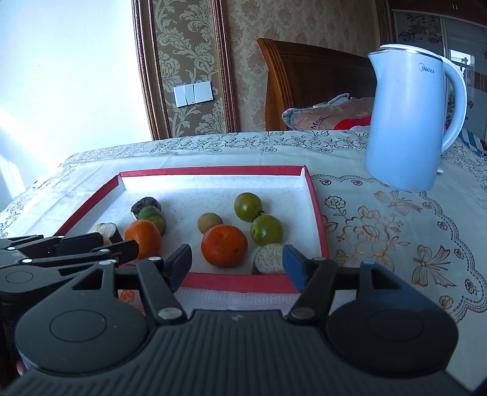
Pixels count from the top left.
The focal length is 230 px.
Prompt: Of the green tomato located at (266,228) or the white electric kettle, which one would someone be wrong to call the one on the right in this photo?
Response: The green tomato.

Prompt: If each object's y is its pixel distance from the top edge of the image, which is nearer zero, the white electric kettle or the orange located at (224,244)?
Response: The white electric kettle.

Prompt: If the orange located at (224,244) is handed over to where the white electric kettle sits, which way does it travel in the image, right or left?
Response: Right.

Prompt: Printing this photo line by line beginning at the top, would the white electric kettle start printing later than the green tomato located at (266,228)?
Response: No.

